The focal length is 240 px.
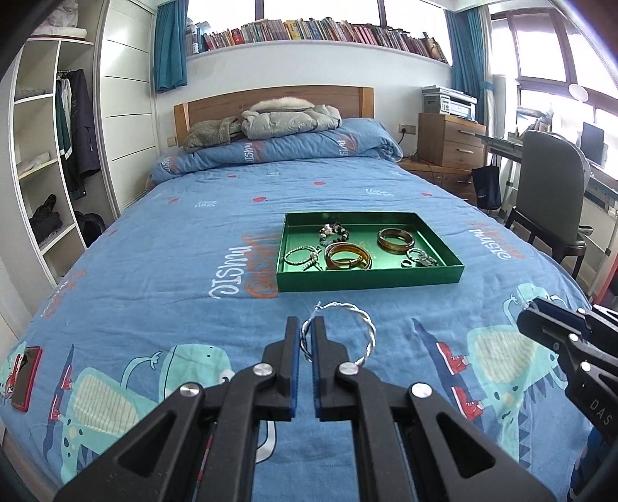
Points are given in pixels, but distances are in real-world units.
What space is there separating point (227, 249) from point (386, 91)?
1.924 metres

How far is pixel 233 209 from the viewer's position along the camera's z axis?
645 mm

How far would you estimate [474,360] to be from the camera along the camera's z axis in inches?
8.68

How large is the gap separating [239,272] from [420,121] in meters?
2.090

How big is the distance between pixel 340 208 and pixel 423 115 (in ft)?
5.620

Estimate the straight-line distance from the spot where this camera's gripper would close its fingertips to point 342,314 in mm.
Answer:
184

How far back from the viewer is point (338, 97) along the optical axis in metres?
1.490

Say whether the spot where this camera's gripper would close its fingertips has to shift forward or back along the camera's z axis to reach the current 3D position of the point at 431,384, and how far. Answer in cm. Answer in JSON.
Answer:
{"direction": "forward", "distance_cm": 7.8}

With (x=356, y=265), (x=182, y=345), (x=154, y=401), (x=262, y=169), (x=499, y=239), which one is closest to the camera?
(x=154, y=401)

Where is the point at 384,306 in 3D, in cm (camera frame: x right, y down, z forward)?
(10.7, 6.3, 30.9)

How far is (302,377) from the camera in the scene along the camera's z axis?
0.771 ft

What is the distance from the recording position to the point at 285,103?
49.46 inches

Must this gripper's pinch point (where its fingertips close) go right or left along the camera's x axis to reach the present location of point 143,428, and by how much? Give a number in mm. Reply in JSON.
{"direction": "left", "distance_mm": 47}

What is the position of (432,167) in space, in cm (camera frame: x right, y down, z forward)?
(96.1, -70.3, 151.4)

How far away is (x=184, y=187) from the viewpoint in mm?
956

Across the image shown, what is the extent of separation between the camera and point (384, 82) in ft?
4.822

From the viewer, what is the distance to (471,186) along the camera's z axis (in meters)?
1.599

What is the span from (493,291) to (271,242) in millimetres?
429

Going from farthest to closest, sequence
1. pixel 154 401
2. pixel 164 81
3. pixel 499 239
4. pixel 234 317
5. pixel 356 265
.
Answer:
1. pixel 164 81
2. pixel 499 239
3. pixel 356 265
4. pixel 234 317
5. pixel 154 401

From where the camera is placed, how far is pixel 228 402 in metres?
0.061

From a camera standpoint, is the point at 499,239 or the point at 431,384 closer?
the point at 431,384

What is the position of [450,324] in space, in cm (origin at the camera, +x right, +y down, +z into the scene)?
(19.7, 8.7, 27.0)

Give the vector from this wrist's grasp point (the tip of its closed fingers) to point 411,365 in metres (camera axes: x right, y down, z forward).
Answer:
(0.120, 0.084, 0.101)

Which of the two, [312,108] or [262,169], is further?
[312,108]

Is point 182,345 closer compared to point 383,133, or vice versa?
point 182,345

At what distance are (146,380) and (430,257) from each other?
1.564ft

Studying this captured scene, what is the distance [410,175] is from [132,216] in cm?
125.0
